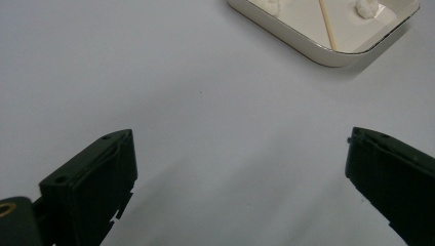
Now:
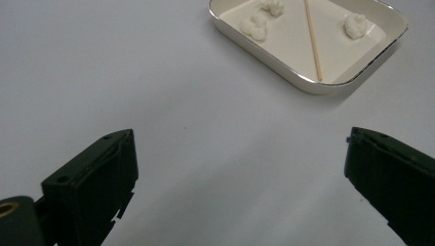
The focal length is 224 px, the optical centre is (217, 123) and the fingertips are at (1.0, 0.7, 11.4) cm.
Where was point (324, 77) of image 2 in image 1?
[338, 49]
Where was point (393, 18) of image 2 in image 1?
[402, 1]
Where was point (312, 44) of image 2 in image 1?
[324, 21]
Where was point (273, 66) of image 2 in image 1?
[288, 37]
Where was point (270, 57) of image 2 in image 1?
[285, 27]
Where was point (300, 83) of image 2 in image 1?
[315, 52]
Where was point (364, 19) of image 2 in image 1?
[375, 1]
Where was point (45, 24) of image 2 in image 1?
out of view
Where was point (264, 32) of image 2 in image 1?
[277, 8]
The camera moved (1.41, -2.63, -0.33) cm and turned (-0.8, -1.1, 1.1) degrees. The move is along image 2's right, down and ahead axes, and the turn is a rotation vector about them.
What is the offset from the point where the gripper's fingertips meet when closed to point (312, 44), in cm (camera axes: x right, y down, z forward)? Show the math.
Match in image 1: (324, 21)
Lens distortion: small
Corrected for the turn = (324, 21) rotated by (0.8, 1.1, -1.1) degrees = (328, 14)
Disparity in y = 14 - 44 = -30 px
Pixels from centre = 14 - 123 = -109 px
Depth = (focal length * move down - pixels from centre * move ahead) / disparity = (224 * (-2.63) - (-109) * (-0.33)) / (-30) = (-589.12 - 35.97) / (-30) = -625.09 / (-30) = 20.8 cm
Right of the camera = (x - centre x) * depth / focal length = (312 - 217) * 20.8 / 224 = 8.8 cm
Down from the camera = (y - centre y) * depth / focal length = (44 - 123) * 20.8 / 224 = -7.3 cm
Offset = (right, down, depth) - fingertips = (8.8, -7.3, 20.8) - (1.0, 0.7, 11.4) = (7.8, -8.0, 9.4) cm
If I closed now, would that point be between the fingertips? no
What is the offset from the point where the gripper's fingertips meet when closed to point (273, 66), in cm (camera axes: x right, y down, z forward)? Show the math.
Match in image 1: (288, 37)
Lens distortion: small
Corrected for the turn = (288, 37) rotated by (0.8, 1.1, -1.1) degrees = (291, 31)
Disparity in y = 31 - 66 = -35 px
Pixels from centre = 31 - 123 = -92 px
Depth = (focal length * move down - pixels from centre * move ahead) / disparity = (224 * (-2.63) - (-92) * (-0.33)) / (-35) = (-589.12 - 30.36) / (-35) = -619.48 / (-35) = 17.7 cm
Right of the camera = (x - centre x) * depth / focal length = (273 - 217) * 17.7 / 224 = 4.4 cm
Down from the camera = (y - centre y) * depth / focal length = (66 - 123) * 17.7 / 224 = -4.5 cm
Offset = (right, down, depth) - fingertips = (4.4, -4.5, 17.7) - (1.0, 0.7, 11.4) = (3.4, -5.2, 6.3) cm
If I closed now, would that point be between the fingertips? no
